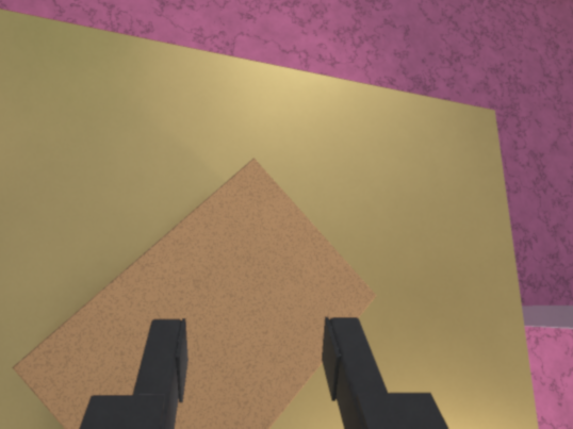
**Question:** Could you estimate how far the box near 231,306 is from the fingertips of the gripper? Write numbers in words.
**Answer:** four inches

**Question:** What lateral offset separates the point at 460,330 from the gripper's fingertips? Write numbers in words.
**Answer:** seven inches right

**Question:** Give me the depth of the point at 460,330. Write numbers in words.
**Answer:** fifteen inches

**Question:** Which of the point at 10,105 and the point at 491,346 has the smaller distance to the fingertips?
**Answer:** the point at 10,105

